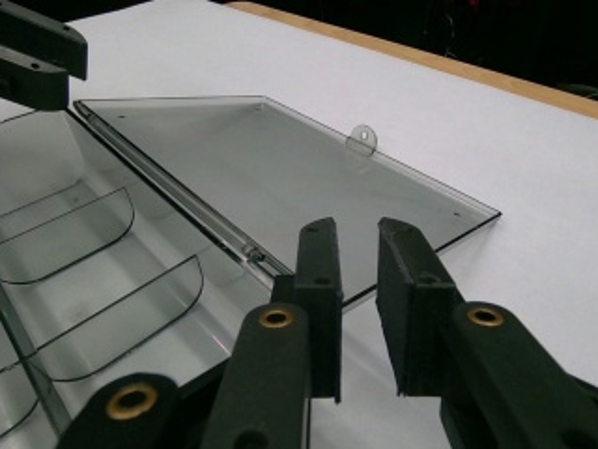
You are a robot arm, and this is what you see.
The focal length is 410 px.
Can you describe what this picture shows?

A black robotic gripper is in front of a clear plastic compartment box whose lid is open on a white surface.

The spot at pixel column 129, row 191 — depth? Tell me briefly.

0.185 metres or so.

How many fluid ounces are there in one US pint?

There are 16 US fluid ounces in one US pint.

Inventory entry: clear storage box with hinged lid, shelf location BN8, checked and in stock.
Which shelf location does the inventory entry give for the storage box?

Shelf location BN8

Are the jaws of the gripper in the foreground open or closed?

The gripper is open, with a gap between its two black fingers.

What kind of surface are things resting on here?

They are on a plain white surface with a light brown edge visible at the back.

